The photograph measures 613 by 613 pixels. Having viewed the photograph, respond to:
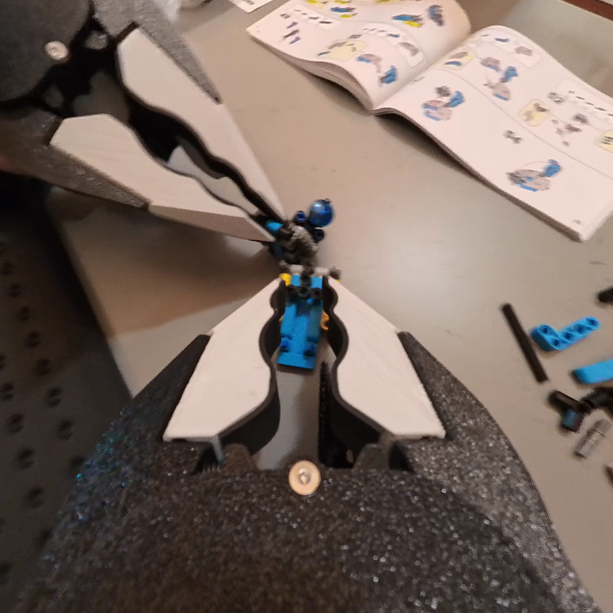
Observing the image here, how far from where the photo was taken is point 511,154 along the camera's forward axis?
0.20 m

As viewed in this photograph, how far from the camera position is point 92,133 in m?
0.12

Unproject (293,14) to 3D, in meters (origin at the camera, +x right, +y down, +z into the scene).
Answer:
(-0.014, -0.311, 0.283)

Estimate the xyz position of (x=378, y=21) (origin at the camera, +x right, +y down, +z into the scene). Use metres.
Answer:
(0.065, -0.260, 0.242)

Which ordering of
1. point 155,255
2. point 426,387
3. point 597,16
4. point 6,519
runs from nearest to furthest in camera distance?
1. point 426,387
2. point 6,519
3. point 155,255
4. point 597,16

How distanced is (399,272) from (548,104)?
0.19 metres

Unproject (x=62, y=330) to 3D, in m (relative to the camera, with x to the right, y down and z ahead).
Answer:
(-0.157, 0.015, 0.172)

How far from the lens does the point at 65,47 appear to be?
0.11 meters

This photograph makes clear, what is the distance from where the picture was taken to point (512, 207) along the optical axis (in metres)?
0.19

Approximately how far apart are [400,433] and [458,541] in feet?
0.07

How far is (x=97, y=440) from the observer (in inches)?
5.71

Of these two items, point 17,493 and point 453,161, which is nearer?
point 17,493

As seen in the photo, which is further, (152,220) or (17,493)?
(152,220)

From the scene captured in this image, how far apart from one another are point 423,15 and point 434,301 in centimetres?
26.1

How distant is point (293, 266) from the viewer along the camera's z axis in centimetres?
17.2

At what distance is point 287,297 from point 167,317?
8.7cm

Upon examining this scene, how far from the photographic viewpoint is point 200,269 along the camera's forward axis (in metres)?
0.20

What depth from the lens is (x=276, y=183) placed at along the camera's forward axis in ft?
0.71

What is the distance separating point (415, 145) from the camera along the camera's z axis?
0.21m

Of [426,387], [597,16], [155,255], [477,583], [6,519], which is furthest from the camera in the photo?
[597,16]

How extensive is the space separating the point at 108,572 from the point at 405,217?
0.696ft

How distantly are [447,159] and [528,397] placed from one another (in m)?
0.18

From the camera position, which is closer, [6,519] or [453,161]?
[6,519]
